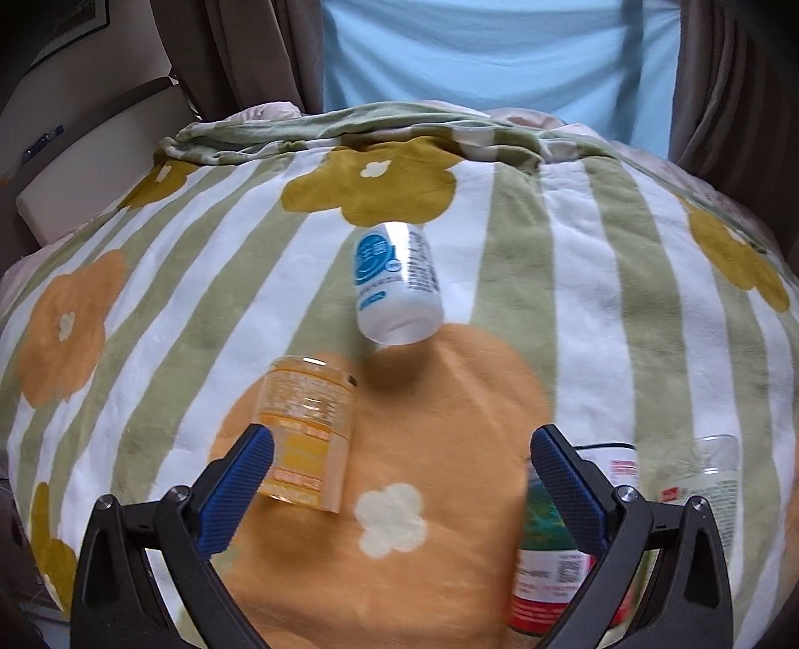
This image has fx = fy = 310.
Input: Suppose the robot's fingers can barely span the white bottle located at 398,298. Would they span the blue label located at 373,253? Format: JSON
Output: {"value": "yes"}
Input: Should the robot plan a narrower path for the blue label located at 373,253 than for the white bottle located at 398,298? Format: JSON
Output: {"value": "yes"}
